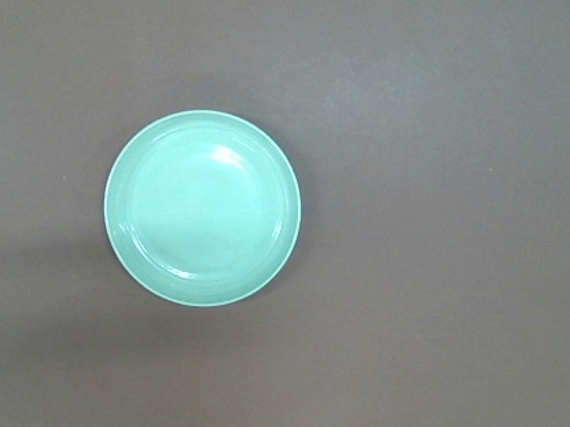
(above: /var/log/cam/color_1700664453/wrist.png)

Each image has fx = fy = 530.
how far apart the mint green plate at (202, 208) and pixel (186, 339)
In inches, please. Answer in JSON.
{"estimate_in": 5.8}
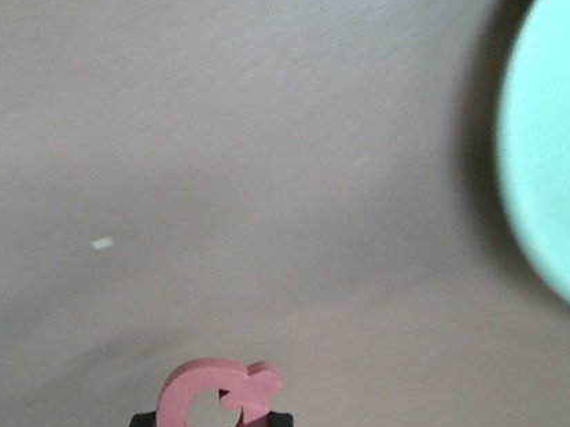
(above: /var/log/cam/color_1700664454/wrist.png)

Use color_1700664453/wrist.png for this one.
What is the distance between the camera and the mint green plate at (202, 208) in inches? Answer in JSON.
{"estimate_in": 21.7}
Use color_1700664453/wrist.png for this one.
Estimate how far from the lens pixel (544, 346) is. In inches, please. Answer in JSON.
{"estimate_in": 23.3}
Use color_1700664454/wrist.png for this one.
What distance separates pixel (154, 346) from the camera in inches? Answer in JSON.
{"estimate_in": 9.5}
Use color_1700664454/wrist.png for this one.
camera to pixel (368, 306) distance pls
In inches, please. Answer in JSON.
{"estimate_in": 10.1}
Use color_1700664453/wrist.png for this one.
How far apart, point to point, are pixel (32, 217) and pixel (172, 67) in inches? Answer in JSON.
{"estimate_in": 8.5}
